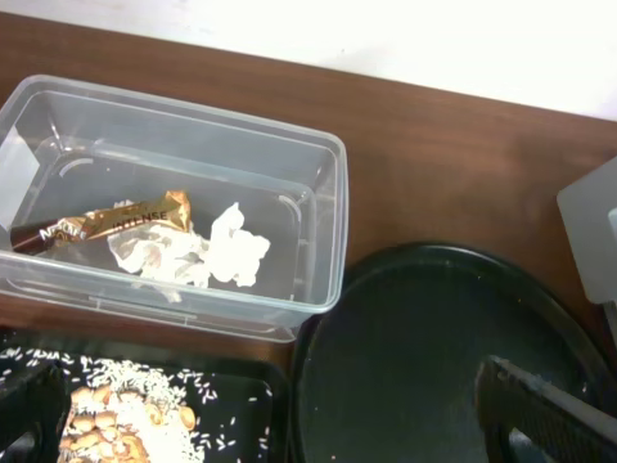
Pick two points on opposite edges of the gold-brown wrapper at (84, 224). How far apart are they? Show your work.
Actual size ≈ 16.5 cm
Opposite edges: (10, 236), (189, 209)
Size in pixels = √((189 - 10)² + (236 - 209)²) = 181 px
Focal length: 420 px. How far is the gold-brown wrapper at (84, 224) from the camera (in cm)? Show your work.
Depth = focal length × actual size / size in pixels = 420 × 16.5 / 181 = 38.3 cm
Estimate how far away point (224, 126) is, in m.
0.423
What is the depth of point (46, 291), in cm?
39.2
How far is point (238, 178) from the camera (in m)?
0.491
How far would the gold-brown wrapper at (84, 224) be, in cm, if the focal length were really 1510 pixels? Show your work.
Depth = focal length × actual size / size in pixels = 1510 × 16.5 / 181 = 137.7 cm
